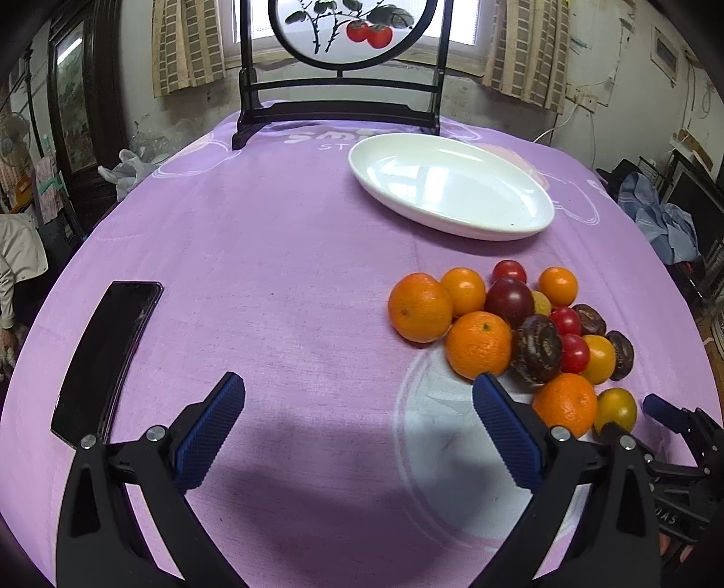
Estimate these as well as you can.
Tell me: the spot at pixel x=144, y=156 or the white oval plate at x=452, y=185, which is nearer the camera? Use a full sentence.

Between the white oval plate at x=452, y=185 and the spot at pixel x=144, y=156, the nearer to the camera turns out to be the white oval plate at x=452, y=185.

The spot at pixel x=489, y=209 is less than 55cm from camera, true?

Yes.

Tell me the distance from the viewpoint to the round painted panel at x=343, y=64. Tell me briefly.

The depth of the round painted panel at x=343, y=64 is 34cm.

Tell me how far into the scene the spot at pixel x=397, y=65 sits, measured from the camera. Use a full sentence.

In this image, the depth of the spot at pixel x=397, y=65 is roughly 76cm.

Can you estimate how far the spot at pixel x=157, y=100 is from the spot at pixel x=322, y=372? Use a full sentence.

A straight line from the spot at pixel x=322, y=372 to the spot at pixel x=157, y=100 would be 150cm long.

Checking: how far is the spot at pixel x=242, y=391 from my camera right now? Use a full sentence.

Along the camera's viewing axis, the spot at pixel x=242, y=391 is 11cm out.

